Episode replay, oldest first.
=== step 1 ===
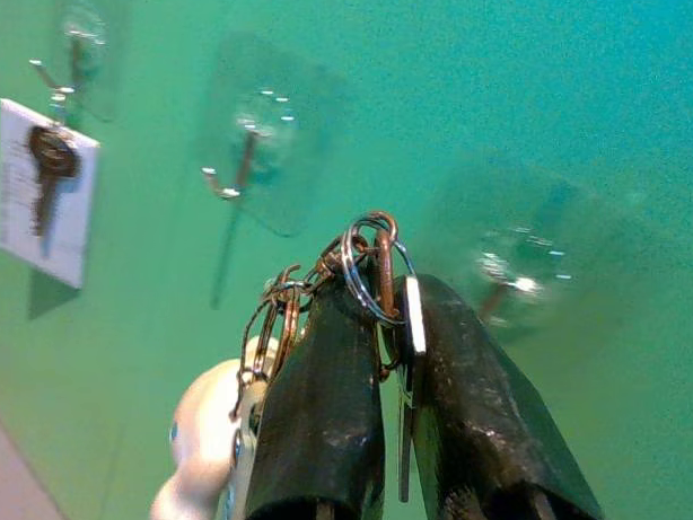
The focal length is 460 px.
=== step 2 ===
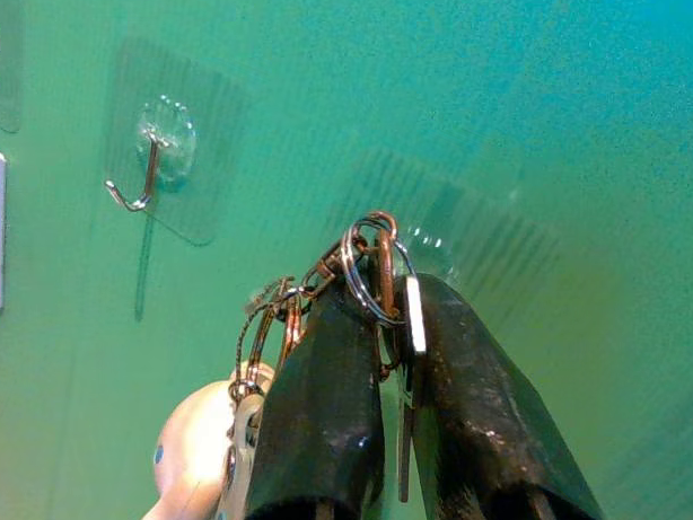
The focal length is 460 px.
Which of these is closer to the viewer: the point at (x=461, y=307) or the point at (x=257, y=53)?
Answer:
The point at (x=461, y=307)
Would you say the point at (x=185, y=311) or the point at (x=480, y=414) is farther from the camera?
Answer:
The point at (x=185, y=311)
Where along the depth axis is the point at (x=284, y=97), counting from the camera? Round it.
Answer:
Approx. 0.13 m
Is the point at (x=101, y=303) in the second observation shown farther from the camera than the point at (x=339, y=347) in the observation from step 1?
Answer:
Yes
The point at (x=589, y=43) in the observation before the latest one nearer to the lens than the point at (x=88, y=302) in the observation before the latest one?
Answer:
Yes
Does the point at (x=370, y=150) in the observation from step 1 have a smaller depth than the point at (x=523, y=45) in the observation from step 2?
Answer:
No
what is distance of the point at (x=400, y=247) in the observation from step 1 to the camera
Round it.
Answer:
Approx. 0.11 m
